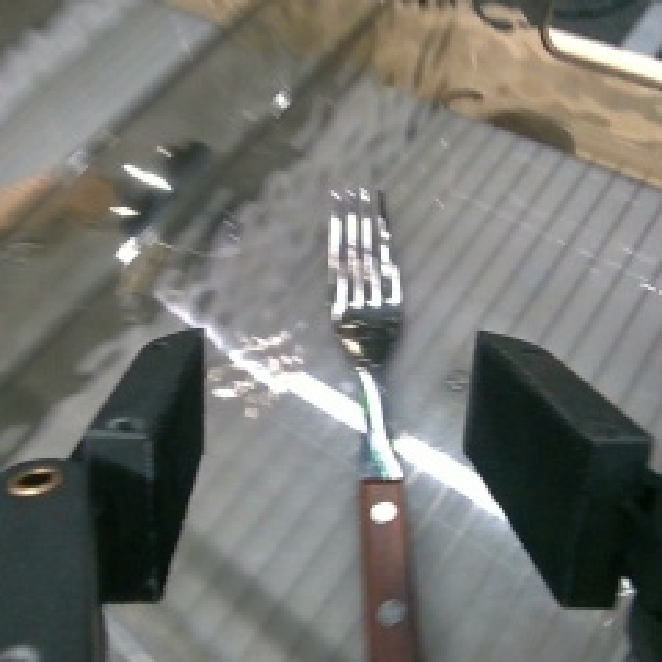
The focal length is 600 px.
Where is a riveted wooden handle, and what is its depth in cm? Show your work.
Pixel: (390, 608)
Endpoints: (365, 572), (409, 569)
Size in the image = sqrt((409 - 365)^2 + (572 - 569)^2) = 44 px
Physical size ≈ 1.2 cm
Distance from the camera = focal length * physical size / size in the image = 600 * 1.2 / 44 = 16.4 cm
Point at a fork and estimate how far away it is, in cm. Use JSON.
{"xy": [362, 268], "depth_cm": 22.6}
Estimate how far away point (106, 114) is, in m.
0.295
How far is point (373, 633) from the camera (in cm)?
16.0
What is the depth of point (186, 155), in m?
0.206
